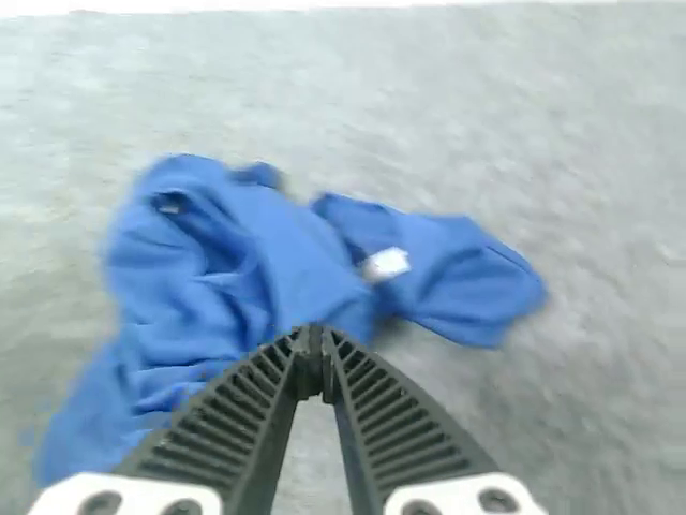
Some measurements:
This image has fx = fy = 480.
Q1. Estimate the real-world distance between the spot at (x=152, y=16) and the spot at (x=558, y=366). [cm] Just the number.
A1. 46.0

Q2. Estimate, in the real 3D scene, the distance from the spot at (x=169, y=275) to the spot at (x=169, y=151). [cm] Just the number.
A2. 12.9

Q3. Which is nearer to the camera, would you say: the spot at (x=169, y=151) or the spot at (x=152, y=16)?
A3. spot at (x=169, y=151)

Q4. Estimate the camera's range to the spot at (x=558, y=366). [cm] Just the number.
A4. 23.9

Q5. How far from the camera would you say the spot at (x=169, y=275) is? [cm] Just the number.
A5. 26.1

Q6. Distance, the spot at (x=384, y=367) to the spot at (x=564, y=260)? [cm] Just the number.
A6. 20.0

